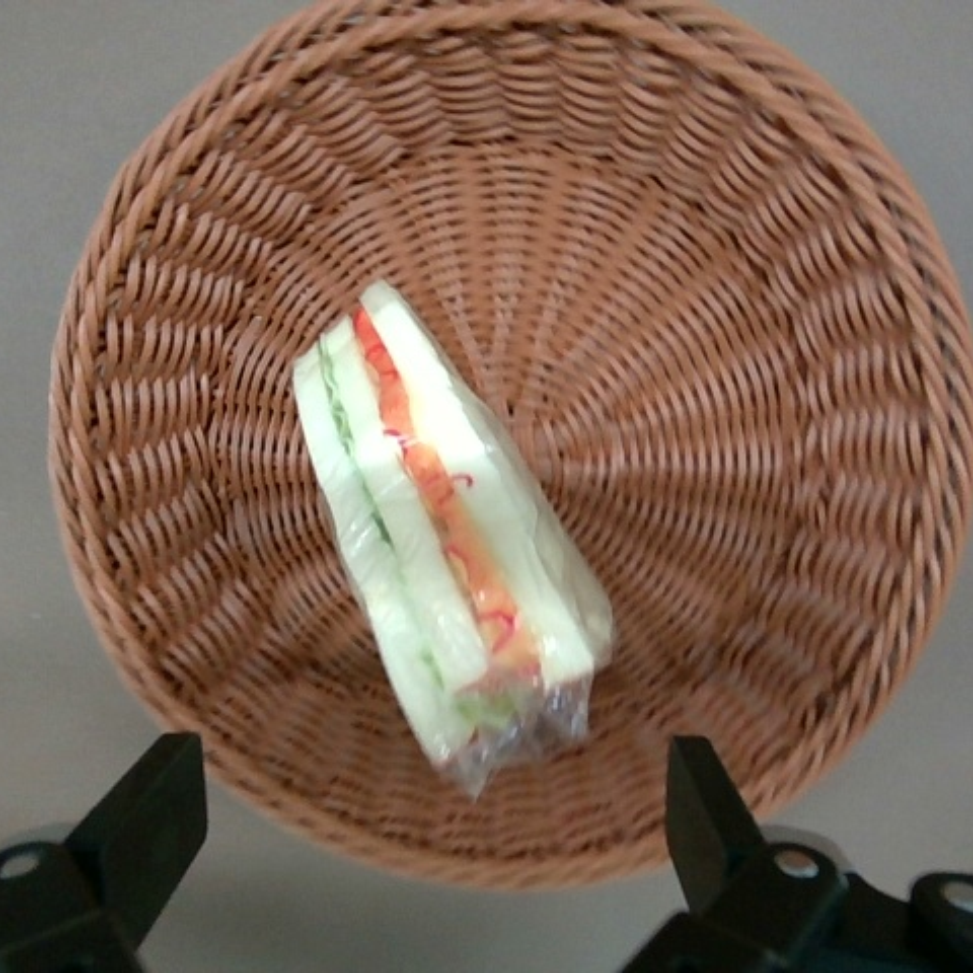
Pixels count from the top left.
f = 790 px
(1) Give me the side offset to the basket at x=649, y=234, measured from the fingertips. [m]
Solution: Right 0.064 metres
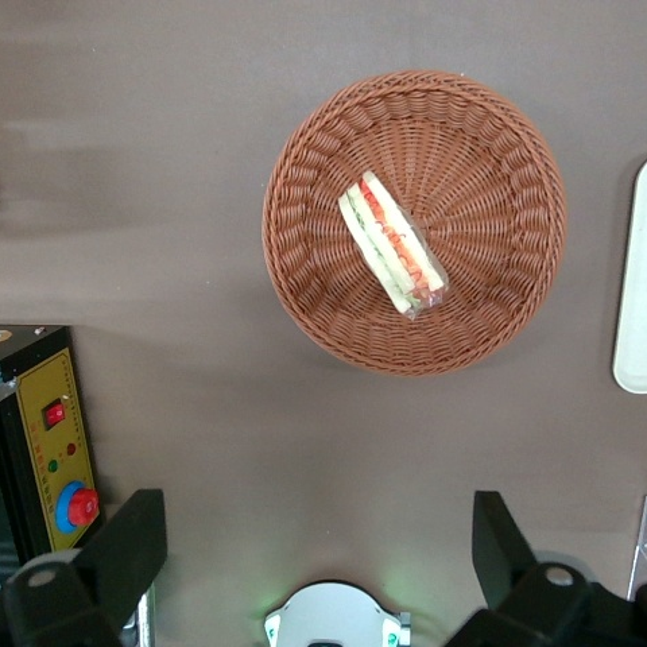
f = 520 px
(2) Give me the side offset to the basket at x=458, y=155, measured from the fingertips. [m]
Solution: Right 0.111 metres
